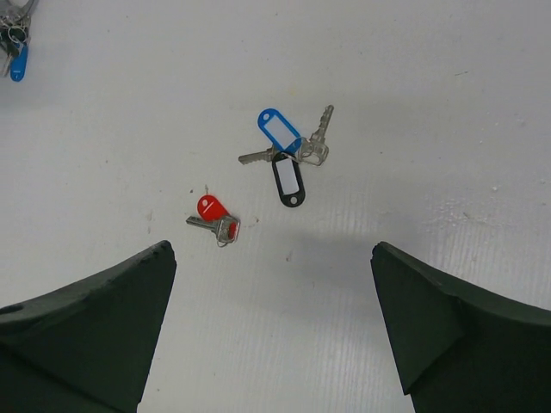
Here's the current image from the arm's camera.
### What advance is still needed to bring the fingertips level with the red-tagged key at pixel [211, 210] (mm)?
112 mm

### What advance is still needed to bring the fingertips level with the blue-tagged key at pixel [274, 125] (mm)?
160 mm

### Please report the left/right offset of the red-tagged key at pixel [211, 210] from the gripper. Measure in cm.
5.9 cm to the left

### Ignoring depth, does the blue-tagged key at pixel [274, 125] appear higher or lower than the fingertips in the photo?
higher

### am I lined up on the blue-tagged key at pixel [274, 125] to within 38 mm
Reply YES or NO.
NO

